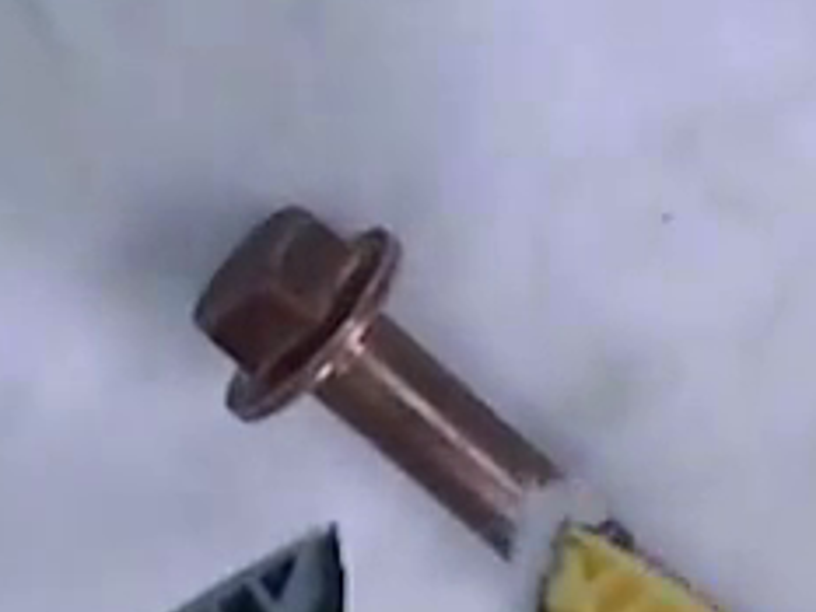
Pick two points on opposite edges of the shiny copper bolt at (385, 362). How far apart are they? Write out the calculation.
True span ≈ 3.2 cm
Endpoints: (217, 273), (526, 437)
Span in the image = √((526 - 217)² + (437 - 273)²) = 350 px
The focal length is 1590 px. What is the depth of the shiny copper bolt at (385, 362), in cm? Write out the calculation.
Depth = focal length × true span / span in the image = 1590 × 3.2 / 350 = 14.5 cm
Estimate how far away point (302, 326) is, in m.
0.13
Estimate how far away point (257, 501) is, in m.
0.15
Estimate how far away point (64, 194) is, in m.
0.14
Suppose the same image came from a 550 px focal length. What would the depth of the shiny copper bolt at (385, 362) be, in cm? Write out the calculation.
Depth = focal length × true span / span in the image = 550 × 3.2 / 350 = 5.0 cm
